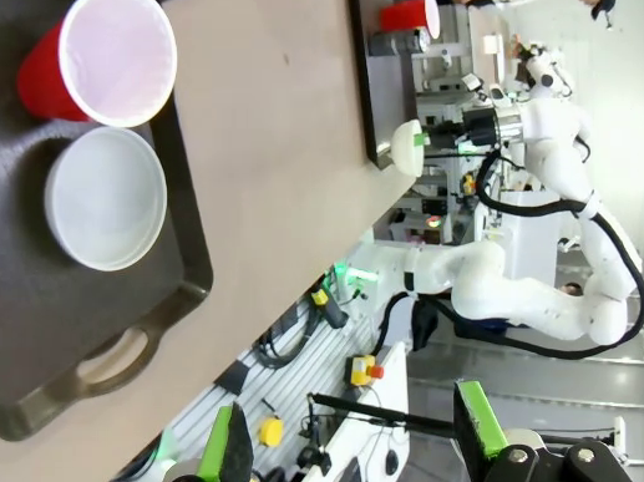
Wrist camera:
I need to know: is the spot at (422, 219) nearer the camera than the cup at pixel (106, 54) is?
No

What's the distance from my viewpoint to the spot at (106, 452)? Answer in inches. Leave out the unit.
16.4

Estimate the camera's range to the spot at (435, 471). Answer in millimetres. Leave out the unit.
3027

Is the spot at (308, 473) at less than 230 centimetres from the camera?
Yes

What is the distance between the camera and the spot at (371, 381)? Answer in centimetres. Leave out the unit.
134.5

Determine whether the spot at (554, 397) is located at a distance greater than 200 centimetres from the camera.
Yes

